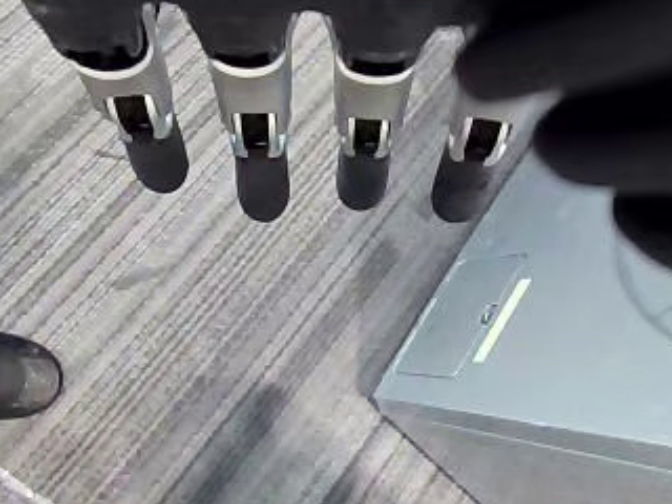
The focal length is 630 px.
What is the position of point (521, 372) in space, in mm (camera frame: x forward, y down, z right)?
(482, 94, 144)

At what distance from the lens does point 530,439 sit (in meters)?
0.464

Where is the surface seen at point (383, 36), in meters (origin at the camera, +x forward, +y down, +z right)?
(0.090, -0.028, 0.006)

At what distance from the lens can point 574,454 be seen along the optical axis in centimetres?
43.5

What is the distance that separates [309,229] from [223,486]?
0.859 feet

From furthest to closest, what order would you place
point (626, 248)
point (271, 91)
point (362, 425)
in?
point (362, 425) > point (626, 248) > point (271, 91)

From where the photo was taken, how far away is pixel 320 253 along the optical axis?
0.642 m

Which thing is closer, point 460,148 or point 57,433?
point 460,148

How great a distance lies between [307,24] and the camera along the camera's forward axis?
2.190ft

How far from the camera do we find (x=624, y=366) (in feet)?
1.345

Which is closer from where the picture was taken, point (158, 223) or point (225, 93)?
point (225, 93)

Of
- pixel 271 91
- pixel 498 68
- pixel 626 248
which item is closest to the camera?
pixel 498 68

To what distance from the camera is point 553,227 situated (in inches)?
23.69

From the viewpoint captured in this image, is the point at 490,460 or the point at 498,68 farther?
the point at 490,460

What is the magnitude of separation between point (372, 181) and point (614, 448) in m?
0.312

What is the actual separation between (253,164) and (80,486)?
0.458m

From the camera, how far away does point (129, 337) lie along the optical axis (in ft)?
1.802

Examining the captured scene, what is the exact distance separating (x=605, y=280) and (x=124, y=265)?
39.8 cm

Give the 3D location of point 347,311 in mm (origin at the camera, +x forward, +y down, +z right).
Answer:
(647, 62, 12)

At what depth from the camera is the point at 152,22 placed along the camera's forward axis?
0.127 metres

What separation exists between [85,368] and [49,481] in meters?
0.098

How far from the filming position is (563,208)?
0.615 metres

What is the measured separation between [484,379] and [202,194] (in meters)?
0.303
